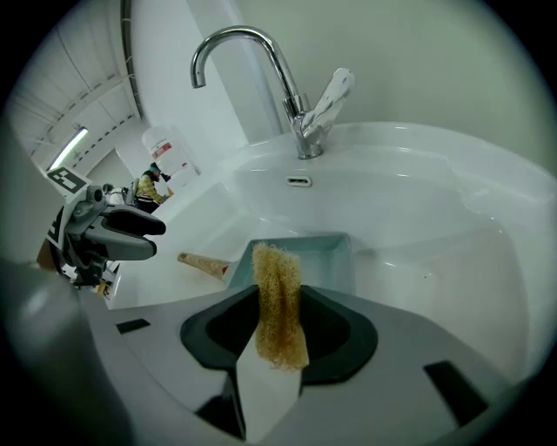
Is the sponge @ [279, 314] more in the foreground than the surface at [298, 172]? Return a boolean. true
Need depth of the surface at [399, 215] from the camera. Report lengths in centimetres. 13.3 centimetres
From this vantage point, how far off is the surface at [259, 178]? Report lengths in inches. 11.1 inches
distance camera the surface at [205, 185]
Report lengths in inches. 15.7 inches
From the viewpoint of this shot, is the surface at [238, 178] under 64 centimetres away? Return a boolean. true
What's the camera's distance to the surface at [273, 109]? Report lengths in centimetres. 38.4 centimetres
